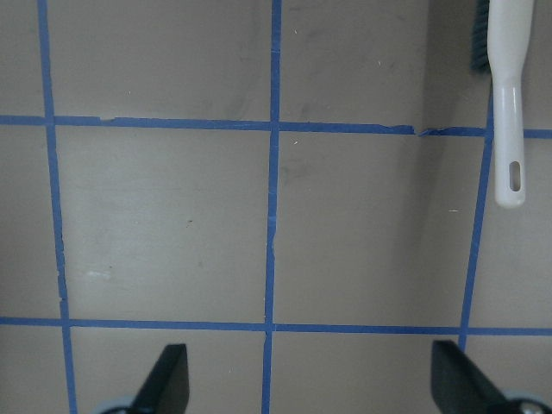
Relative to the gripper, the white brush handle at (511, 16) is on the right.
The white brush handle at (511, 16) lies at roughly 36.6 centimetres from the camera.
